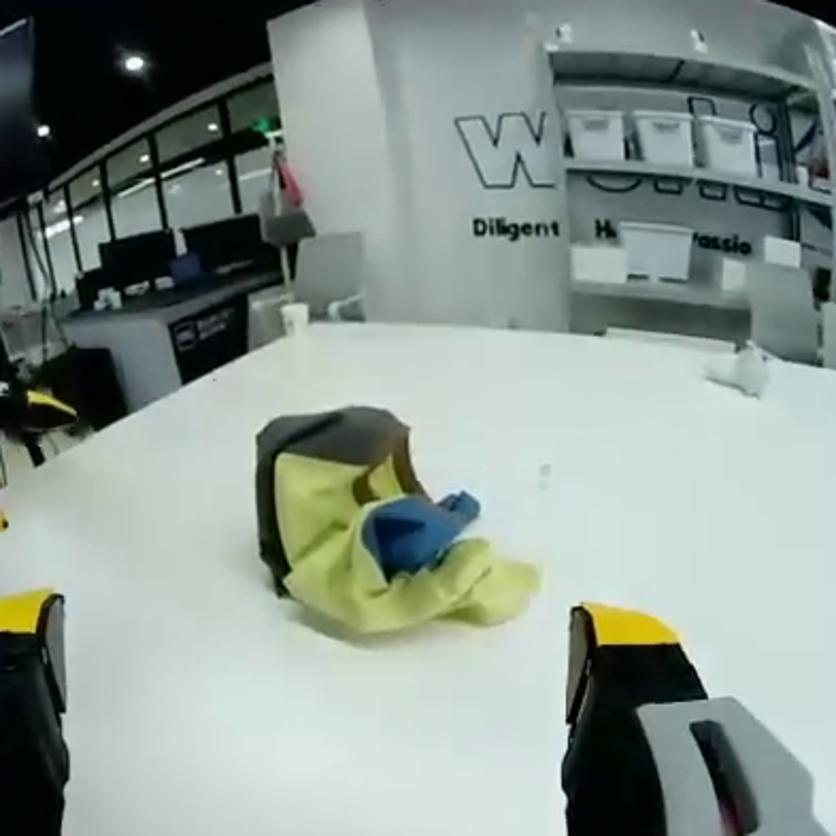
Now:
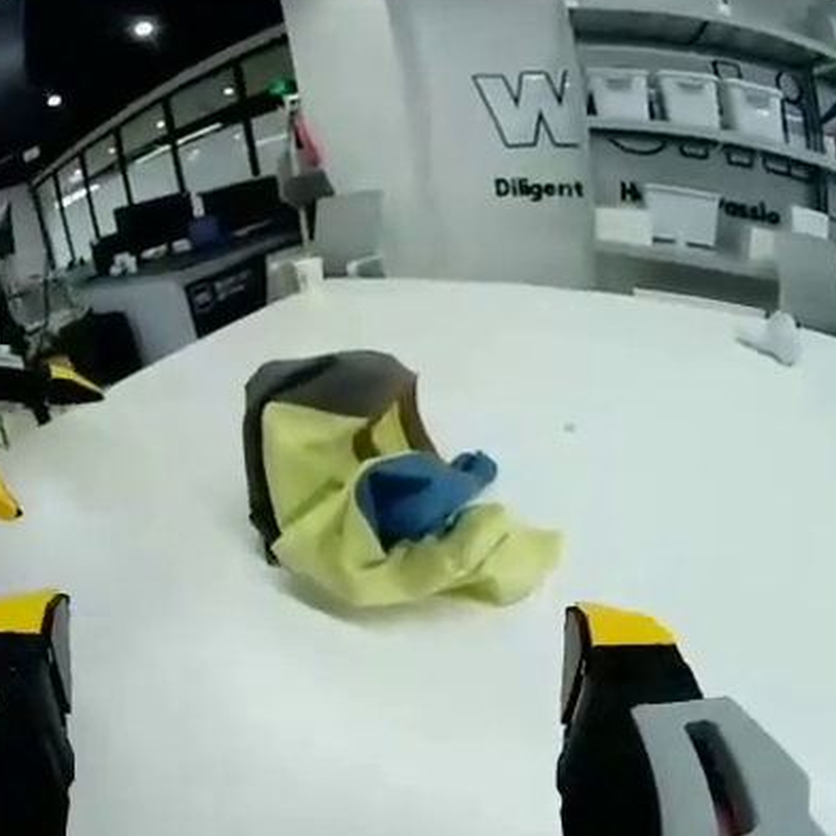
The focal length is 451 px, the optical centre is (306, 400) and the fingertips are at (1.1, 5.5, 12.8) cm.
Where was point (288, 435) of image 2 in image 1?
[298, 483]
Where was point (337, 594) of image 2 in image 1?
[344, 621]
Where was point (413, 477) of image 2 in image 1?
[410, 520]
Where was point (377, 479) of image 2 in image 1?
[380, 521]
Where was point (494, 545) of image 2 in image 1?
[480, 576]
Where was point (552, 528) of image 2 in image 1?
[531, 562]
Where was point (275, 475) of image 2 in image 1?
[286, 518]
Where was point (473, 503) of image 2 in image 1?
[460, 538]
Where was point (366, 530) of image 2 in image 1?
[372, 564]
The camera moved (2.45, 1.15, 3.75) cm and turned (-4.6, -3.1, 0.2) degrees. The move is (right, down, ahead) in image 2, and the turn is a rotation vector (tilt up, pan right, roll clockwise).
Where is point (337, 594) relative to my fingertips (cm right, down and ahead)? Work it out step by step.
Match in image 1: (344, 621)
Lens distortion: noticeable, but triangulation still works here
Without the rotation = (344, 621) rotated by (4.6, 3.1, -0.2) degrees = (368, 579)
Shift in x = 368 − 337 = 31 px
Pixels from centre = 368 − 306 = 62 px
Depth = (focal length × move right − pixels from centre × move ahead) ÷ shift = (451 × 2.45 − 62 × 3.75) ÷ 31 = (1104.95 − 232.5) ÷ 31 = 872.45 ÷ 31 = 28.1 cm
Right of the camera ≈ 2.0 cm
Down from the camera ≈ 12.9 cm
From the fingertips = (right, down, depth) − fingertips = (2.0, 12.9, 28.1) − (1.1, 5.5, 12.8) = (0.9, 7.4, 15.3) cm
Would the fingertips close on that exact spot? no
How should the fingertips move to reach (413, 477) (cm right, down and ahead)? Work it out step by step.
Match in image 1: (410, 520)
Lens distortion: too large to triangulate
Depth by eye ≈ 25.5 cm
Right of the camera ≈ 6.2 cm
Down from the camera ≈ 4.5 cm
From the fingertips = (right, down, depth) − fingertips = (6.2, 4.5, 25.5) − (1.1, 5.5, 12.8) = (5.1, -1.0, 12.7) cm
Would the fingertips close on that exact spot? no
